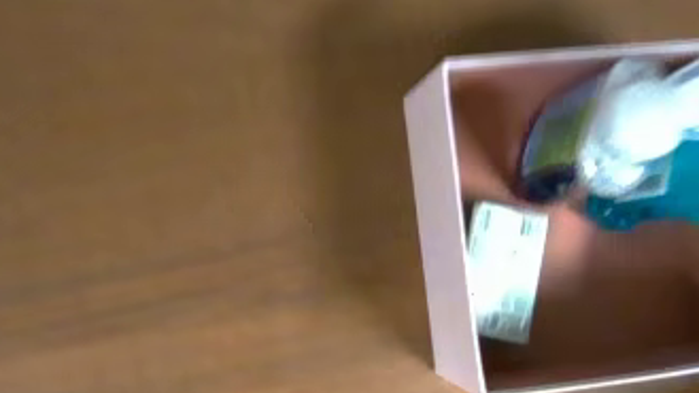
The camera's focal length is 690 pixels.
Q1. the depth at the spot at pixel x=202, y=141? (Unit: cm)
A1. Somewhere near 46.3 centimeters.

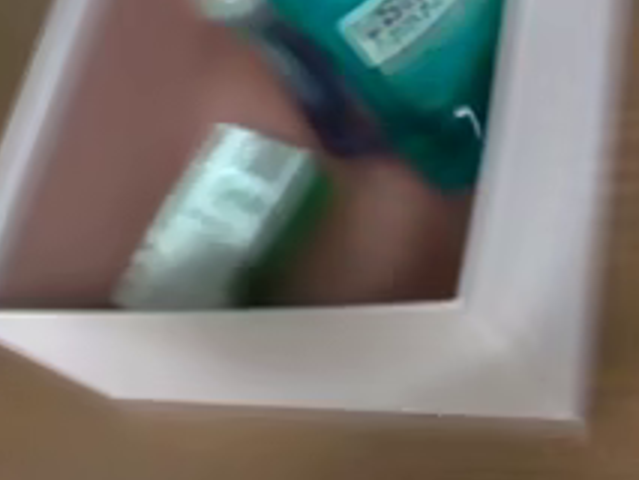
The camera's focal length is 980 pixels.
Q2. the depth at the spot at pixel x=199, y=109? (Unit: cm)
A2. Somewhere near 45.3 centimeters.

